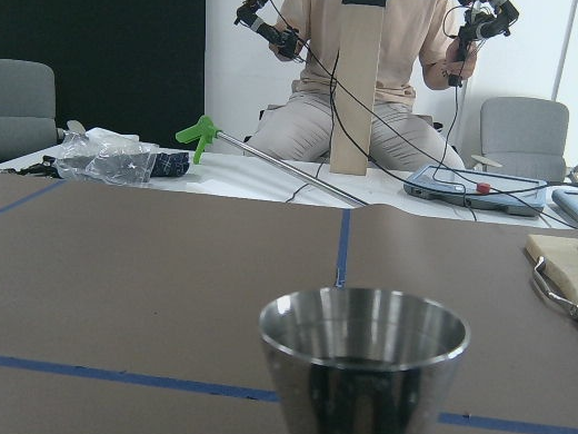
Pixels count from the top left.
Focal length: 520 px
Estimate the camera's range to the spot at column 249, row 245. 56.4 centimeters.
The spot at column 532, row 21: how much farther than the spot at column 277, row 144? 85.8 centimeters.
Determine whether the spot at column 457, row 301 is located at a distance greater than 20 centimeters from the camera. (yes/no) Yes.
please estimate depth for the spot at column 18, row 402 31.7 centimeters.
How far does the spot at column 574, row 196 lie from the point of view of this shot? 111.6 centimeters.
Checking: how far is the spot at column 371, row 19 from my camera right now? 119.0 centimeters.
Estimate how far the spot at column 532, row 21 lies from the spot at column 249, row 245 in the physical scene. 231.7 centimeters.
